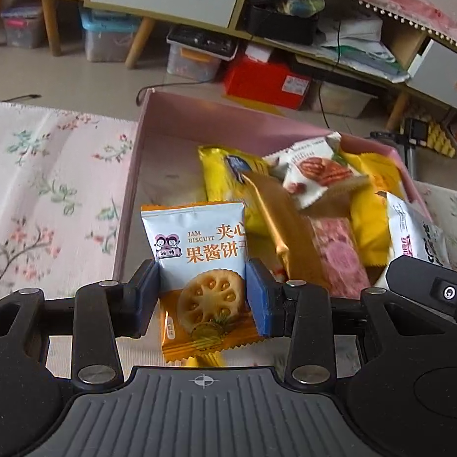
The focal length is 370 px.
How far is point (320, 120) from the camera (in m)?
1.049
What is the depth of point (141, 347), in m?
0.189
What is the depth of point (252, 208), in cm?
25.0
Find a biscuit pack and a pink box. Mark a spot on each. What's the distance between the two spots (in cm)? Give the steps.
Biscuit pack: pixel (198, 244), depth ≈ 14.5 cm
Pink box: pixel (165, 169), depth ≈ 29.0 cm
Offset in the image plane ≈ 4.5 cm
Depth offset = 29.0 - 14.5 = 14.5 cm
Total distance = √(offset in the image plane² + depth offset²) = √(4.5² + 14.5²) = 15.2 cm
